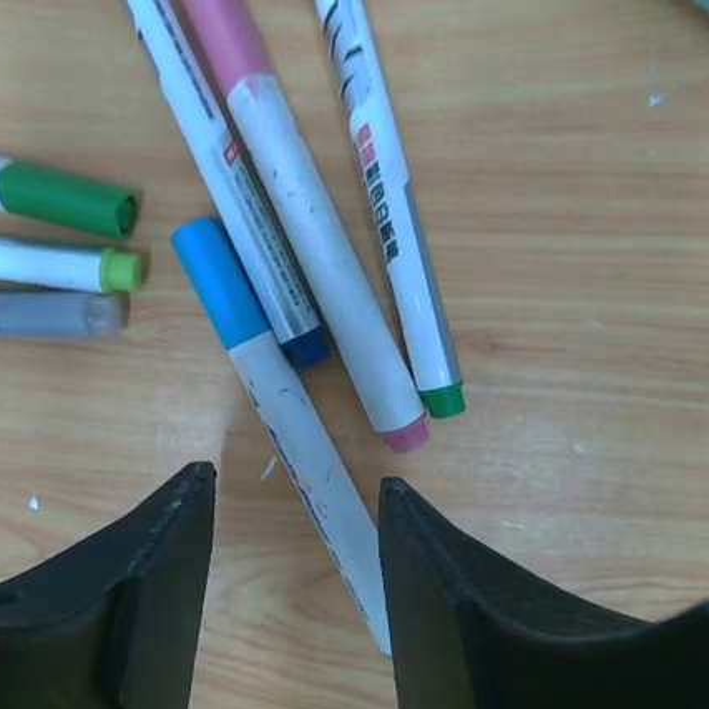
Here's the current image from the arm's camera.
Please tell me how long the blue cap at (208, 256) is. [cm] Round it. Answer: 3
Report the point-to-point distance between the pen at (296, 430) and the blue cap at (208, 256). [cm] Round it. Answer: 5
